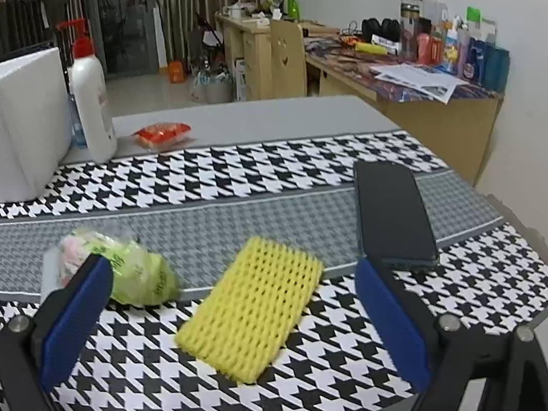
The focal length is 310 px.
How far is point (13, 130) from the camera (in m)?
0.289
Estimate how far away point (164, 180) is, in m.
0.365
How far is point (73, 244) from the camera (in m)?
0.203
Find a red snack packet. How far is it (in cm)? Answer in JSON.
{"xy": [157, 137], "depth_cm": 41.8}
